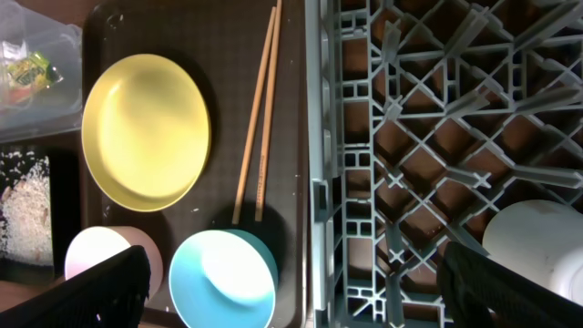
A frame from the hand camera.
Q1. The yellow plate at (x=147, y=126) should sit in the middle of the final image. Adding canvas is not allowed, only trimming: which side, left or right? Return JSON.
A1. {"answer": "right"}

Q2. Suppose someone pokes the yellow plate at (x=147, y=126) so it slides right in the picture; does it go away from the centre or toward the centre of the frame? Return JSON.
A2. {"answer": "toward the centre"}

